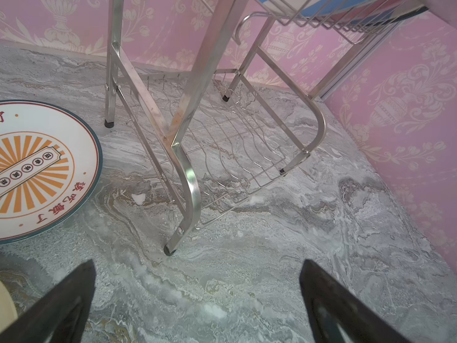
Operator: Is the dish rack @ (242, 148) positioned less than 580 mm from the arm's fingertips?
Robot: Yep.
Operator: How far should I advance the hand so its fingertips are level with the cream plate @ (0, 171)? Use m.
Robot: 0.170 m.
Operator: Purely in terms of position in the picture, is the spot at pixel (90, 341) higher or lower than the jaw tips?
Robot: Lower.
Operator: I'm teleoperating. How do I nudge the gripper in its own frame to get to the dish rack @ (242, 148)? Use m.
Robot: Right: 0.103 m; down: 0.125 m; forward: 0.372 m.
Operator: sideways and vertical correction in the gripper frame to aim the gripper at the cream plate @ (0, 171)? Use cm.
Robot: Left: 25.5 cm; down: 5.6 cm.
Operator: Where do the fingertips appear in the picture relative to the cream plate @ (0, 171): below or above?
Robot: Below.
